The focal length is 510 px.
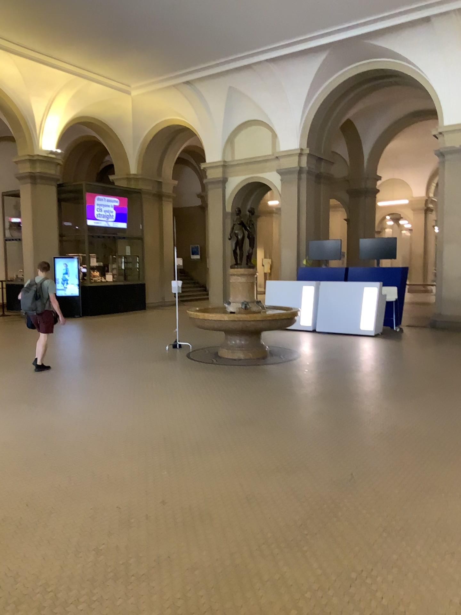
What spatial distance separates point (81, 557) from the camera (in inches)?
108

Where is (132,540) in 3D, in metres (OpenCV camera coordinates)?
(-0.55, 1.37, 2.90)

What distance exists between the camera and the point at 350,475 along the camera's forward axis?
3.74m

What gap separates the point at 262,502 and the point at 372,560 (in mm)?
853

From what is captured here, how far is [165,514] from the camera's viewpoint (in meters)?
3.20

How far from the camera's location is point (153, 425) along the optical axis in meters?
4.84

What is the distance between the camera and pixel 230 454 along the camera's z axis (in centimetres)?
417

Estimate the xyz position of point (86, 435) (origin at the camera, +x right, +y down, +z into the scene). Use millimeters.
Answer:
(-1287, 1205, 4586)

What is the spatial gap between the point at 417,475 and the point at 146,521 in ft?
6.47

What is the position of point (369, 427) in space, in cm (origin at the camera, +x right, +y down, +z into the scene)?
(129, 117, 470)

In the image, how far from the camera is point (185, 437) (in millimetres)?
4543

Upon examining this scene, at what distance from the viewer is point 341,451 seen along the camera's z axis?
4.19 metres

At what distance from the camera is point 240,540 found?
2.90m

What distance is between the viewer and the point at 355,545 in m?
2.84

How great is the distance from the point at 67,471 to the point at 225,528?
146 cm
